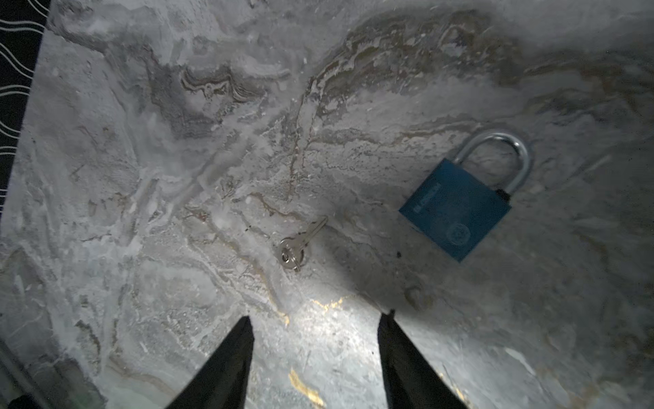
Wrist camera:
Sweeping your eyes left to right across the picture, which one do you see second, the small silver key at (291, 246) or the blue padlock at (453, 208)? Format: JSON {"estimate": "the blue padlock"}
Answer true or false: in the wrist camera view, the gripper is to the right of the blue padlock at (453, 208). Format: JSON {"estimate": "false"}
